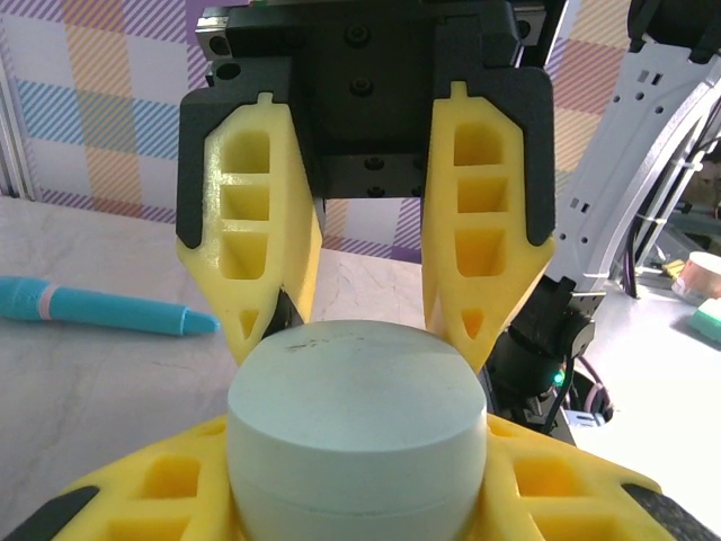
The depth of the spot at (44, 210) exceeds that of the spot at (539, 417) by 23.2 centimeters.
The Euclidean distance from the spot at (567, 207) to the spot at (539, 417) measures 20.6 centimeters.
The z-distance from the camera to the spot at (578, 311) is 40.2 centimeters.
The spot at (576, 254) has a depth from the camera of 38.4 centimeters.
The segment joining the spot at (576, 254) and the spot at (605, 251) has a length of 2.3 centimeters.
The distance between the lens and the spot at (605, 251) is 37.0 centimeters.
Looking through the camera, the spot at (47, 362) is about 41.8 centimeters away.
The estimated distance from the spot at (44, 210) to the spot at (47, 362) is 35.5 centimeters.
